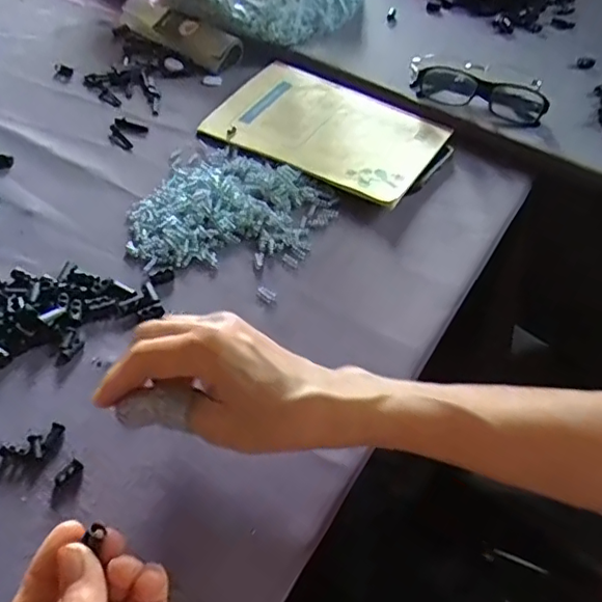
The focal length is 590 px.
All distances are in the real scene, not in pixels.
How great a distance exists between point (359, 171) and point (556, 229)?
0.23 meters

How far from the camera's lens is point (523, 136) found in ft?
1.91

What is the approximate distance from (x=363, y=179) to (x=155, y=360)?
0.30m

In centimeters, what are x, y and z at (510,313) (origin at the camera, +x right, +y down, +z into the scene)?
(26.9, 1.7, 75.9)

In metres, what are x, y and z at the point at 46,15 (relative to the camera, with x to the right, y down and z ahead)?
(-0.302, -0.339, 0.699)

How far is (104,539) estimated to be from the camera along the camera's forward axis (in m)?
0.27

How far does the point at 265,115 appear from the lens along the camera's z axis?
57.9 centimetres

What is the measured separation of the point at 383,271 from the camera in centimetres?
47.3

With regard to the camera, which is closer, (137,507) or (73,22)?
(137,507)

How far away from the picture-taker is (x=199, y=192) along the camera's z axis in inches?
19.30

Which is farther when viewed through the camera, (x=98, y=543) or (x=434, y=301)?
(x=434, y=301)

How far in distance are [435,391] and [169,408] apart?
139 mm

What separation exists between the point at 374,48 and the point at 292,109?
16.7 cm

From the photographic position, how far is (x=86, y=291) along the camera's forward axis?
42.0 centimetres

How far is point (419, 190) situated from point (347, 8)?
28.5cm

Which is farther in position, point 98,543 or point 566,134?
point 566,134

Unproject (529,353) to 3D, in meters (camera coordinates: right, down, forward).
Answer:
(0.305, 0.070, 0.786)

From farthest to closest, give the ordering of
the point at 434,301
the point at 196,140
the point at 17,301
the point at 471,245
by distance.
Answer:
the point at 196,140
the point at 471,245
the point at 434,301
the point at 17,301

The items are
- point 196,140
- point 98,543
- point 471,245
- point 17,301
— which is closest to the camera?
point 98,543

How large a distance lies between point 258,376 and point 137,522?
0.386 ft

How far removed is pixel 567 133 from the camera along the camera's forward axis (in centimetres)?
58.0

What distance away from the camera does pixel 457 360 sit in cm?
84.4

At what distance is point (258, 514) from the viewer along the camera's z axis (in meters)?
0.33
